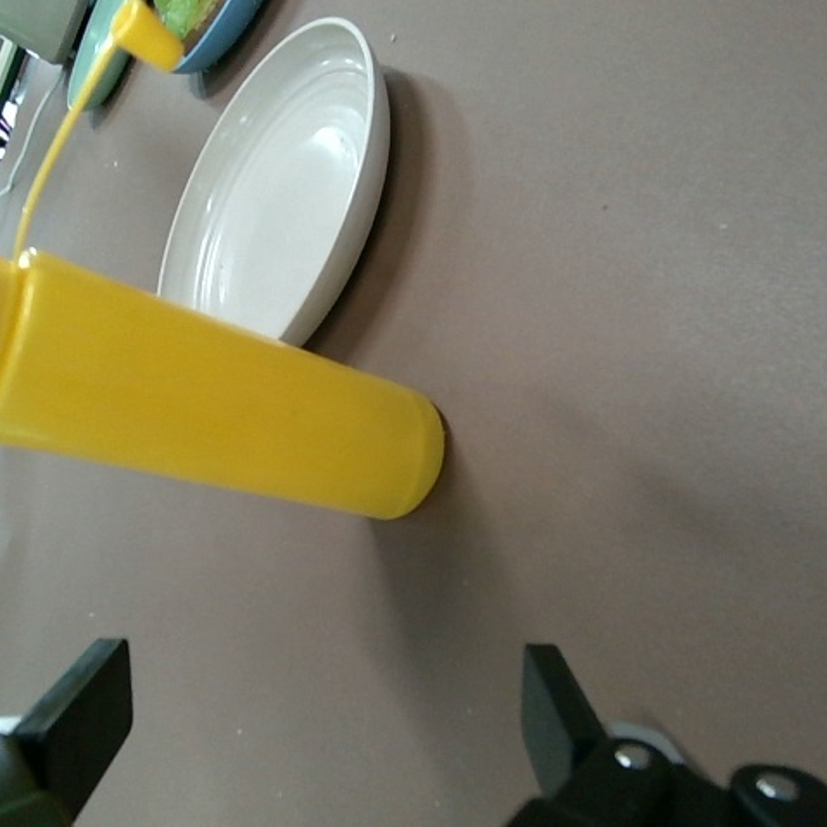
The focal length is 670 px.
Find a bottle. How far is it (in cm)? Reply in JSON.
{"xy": [59, 359], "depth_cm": 14.5}
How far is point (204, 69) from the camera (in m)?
0.537
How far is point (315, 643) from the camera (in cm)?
25.2
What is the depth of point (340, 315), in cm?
29.5
